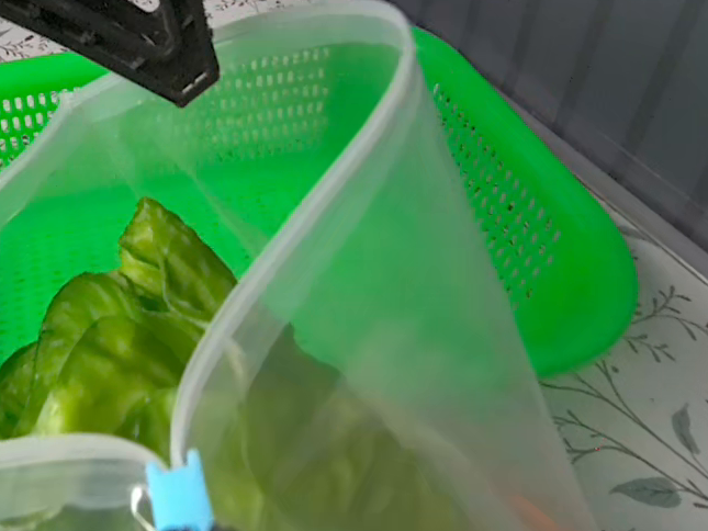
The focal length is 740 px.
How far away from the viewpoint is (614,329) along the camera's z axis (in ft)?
1.139

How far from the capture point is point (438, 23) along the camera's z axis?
0.695 meters

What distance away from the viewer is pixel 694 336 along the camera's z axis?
0.482 metres

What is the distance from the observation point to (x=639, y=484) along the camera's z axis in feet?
1.361

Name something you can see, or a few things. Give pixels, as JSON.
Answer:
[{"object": "napa cabbage", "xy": [99, 343]}, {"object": "zip-top bag", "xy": [430, 424]}]

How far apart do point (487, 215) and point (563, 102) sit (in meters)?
0.209

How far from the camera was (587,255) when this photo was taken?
38.0 centimetres

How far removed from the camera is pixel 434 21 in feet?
2.284

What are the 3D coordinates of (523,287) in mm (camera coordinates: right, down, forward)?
(85, 8, 428)

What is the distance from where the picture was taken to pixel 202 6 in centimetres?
17.9

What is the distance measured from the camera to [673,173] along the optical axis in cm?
56.0

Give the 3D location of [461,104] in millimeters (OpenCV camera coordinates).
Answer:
(60, -92, 453)
